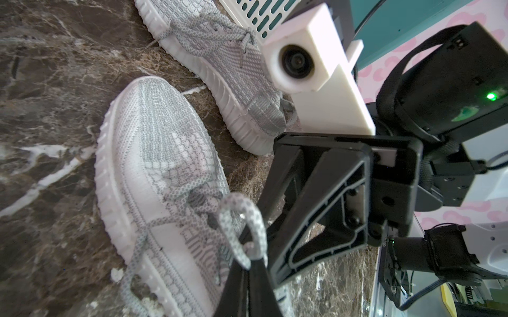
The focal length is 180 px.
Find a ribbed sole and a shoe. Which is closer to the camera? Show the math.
Ribbed sole: at (254, 141), depth: about 20.6 cm
Shoe: at (210, 45), depth: about 17.3 cm
Compare the depths: 17.3 < 20.6
Answer: shoe
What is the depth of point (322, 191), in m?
0.105
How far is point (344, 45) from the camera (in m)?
0.099
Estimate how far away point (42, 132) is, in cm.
12.2
